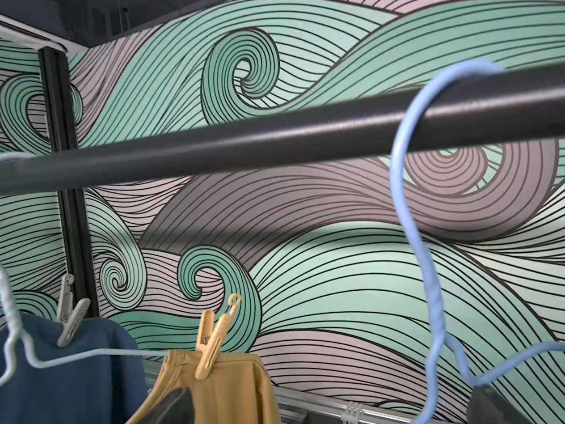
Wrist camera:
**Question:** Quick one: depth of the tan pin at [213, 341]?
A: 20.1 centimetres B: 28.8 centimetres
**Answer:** B

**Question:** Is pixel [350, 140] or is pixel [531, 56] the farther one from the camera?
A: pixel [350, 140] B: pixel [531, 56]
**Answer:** B

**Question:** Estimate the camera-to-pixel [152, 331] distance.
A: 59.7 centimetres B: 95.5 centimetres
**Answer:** A

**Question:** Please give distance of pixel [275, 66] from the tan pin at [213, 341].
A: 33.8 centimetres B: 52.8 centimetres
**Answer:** A

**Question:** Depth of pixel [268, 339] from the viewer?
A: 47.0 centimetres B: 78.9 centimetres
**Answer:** A

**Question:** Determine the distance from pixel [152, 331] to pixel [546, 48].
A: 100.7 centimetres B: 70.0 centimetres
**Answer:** B

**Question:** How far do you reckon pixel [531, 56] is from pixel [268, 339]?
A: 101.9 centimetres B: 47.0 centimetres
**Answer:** B

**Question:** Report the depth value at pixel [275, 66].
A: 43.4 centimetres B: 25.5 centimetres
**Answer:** A

